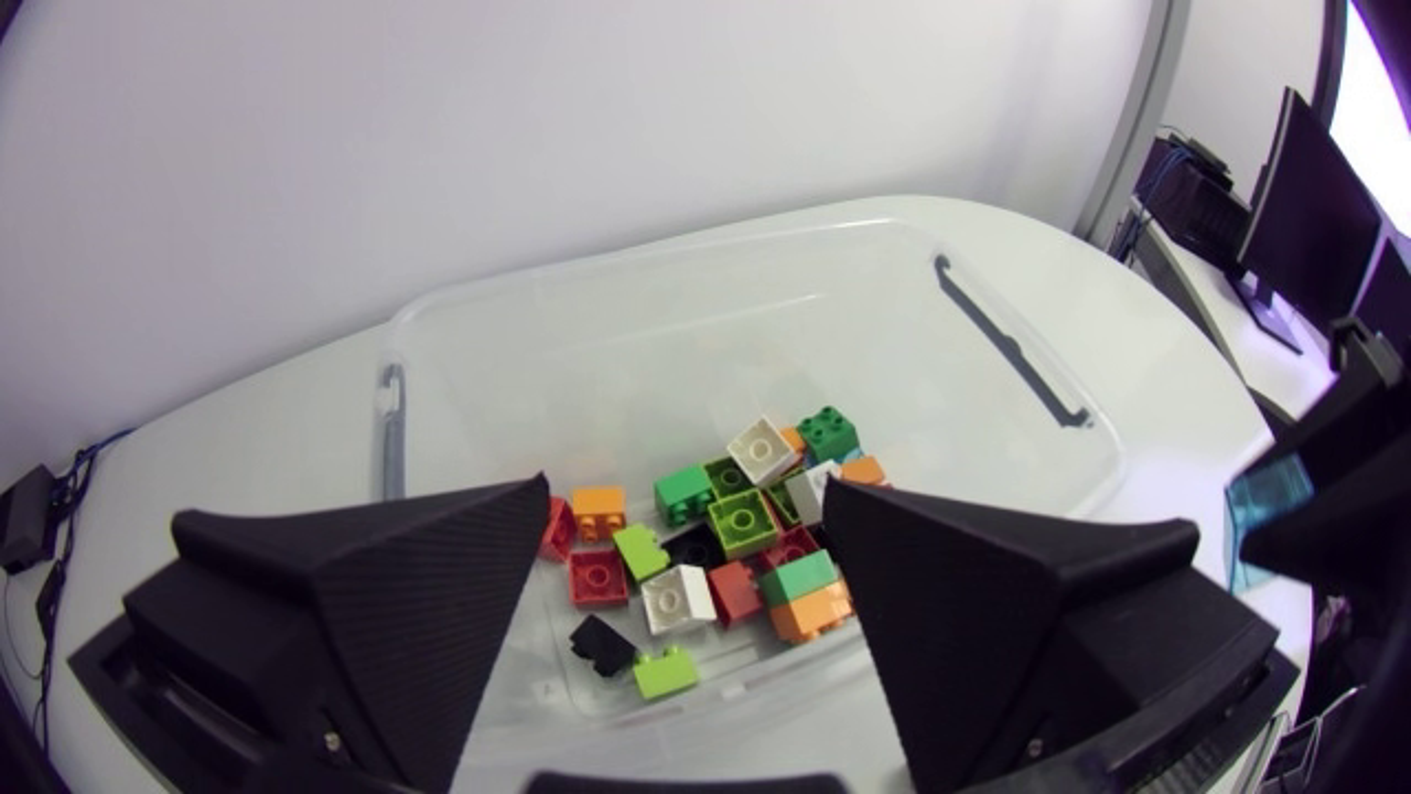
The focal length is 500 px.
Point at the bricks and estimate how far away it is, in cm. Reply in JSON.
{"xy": [739, 530], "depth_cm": 26.7}
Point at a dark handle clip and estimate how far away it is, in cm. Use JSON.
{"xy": [1008, 340], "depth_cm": 21.2}
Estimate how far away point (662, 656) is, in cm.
23.0
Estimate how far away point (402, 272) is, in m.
0.433
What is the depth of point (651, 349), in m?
0.250
